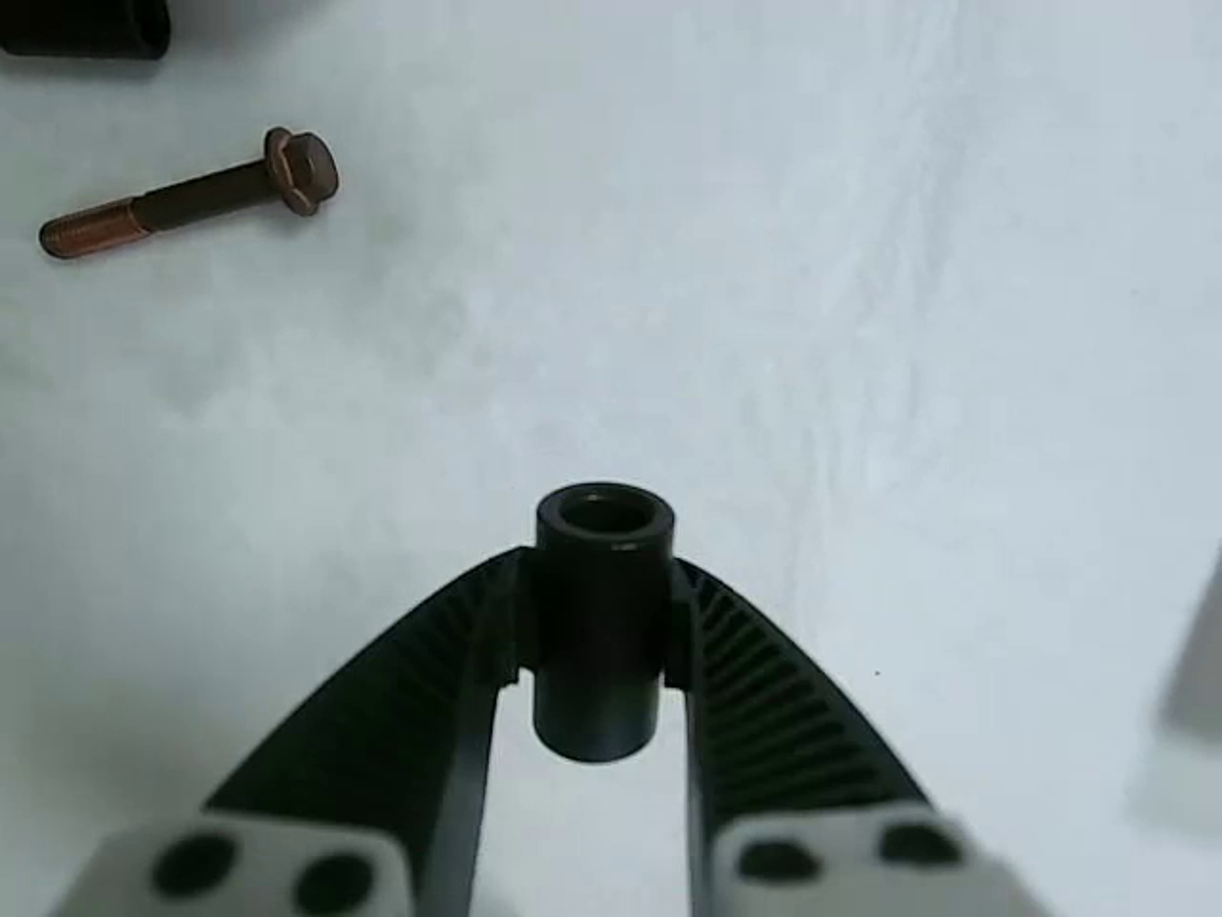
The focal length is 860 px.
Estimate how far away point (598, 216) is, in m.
0.216
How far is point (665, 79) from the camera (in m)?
0.208
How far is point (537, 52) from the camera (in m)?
0.206
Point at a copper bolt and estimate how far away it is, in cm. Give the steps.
Position in the image: (294, 172)
Edges: (96, 207), (335, 164)
Size in the image = √((335 - 96)² + (207 - 164)²) = 243 px
Physical size ≈ 6.0 cm
Depth = focal length × physical size / size in the image = 860 × 6.0 / 243 = 21.2 cm
